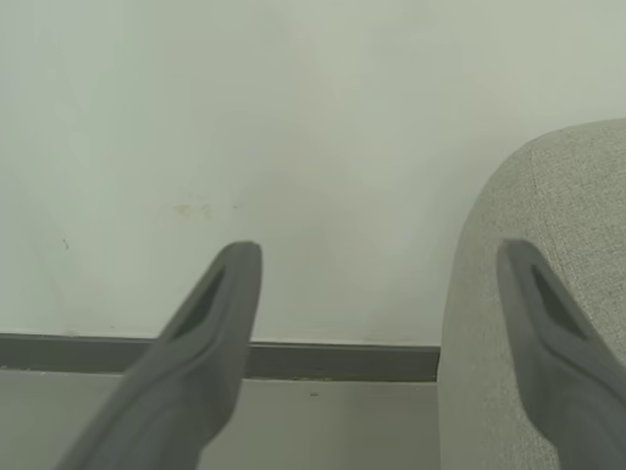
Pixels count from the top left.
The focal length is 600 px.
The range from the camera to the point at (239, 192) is 0.526 m.
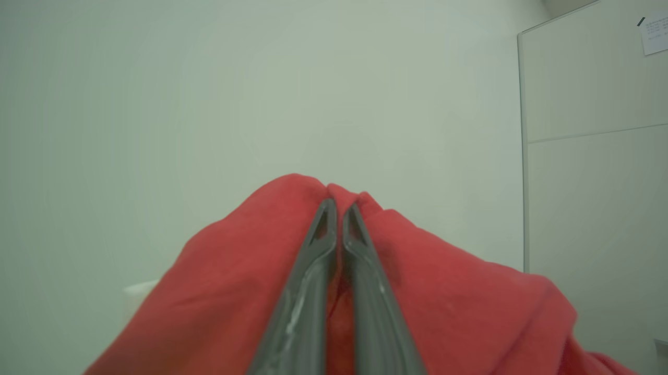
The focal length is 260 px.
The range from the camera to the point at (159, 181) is 0.457 m.
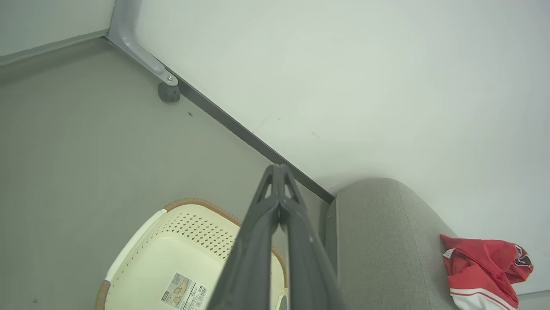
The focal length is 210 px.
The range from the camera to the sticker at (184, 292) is 0.436 m.
